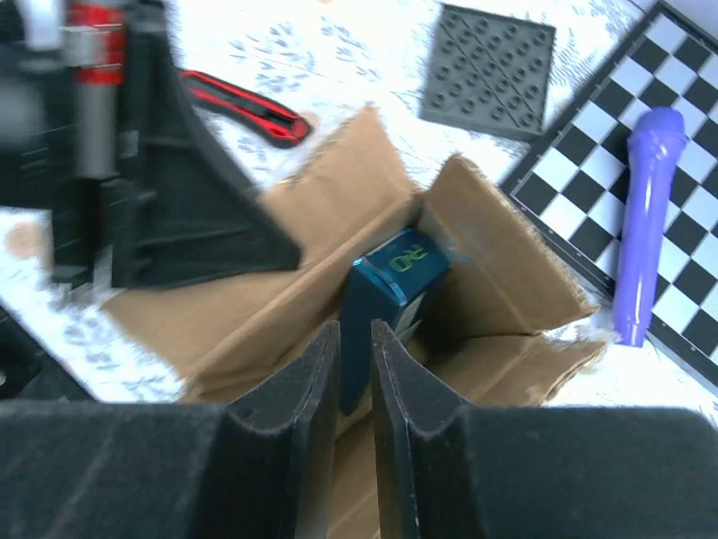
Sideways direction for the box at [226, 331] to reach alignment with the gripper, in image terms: right.
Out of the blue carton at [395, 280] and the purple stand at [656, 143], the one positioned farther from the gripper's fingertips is the purple stand.
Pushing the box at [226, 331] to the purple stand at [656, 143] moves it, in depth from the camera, farther
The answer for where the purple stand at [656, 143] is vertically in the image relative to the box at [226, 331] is up.
